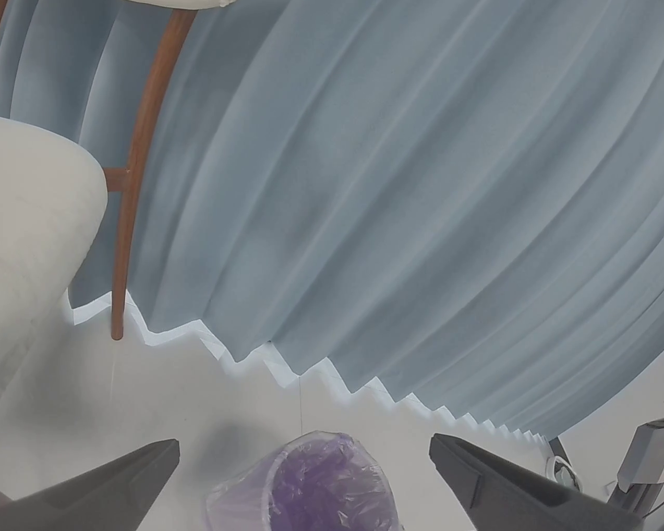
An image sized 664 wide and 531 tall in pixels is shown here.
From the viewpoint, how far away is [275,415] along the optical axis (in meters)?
0.583

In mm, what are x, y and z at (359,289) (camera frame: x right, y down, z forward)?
(59, 49, 570)

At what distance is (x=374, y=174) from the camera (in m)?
0.456

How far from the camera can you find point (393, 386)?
0.856 metres

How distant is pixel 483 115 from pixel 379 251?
32.0cm

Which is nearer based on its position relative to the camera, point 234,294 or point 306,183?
point 306,183

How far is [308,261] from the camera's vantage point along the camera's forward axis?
494 mm

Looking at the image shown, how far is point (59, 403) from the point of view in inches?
11.75

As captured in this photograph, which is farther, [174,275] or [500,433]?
[500,433]

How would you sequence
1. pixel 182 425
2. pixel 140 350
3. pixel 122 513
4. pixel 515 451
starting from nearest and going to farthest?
pixel 122 513 → pixel 182 425 → pixel 140 350 → pixel 515 451

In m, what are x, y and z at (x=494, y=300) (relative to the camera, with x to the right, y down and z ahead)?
(0.459, 0.086, 0.705)

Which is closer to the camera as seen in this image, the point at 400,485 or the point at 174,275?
the point at 174,275

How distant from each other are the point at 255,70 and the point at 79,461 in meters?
0.666

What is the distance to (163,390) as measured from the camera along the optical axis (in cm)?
46.0

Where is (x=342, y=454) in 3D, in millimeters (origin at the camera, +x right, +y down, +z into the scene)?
(23, 289, 356)

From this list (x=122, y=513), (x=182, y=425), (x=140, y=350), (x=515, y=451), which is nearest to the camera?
(x=122, y=513)

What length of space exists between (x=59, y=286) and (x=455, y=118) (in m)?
0.583

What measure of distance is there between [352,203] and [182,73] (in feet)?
1.187

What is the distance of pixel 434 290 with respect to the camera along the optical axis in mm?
640

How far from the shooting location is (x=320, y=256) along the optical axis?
1.735 feet

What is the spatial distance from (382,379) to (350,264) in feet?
1.697

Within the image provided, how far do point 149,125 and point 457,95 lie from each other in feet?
1.637

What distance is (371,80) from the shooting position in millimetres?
380
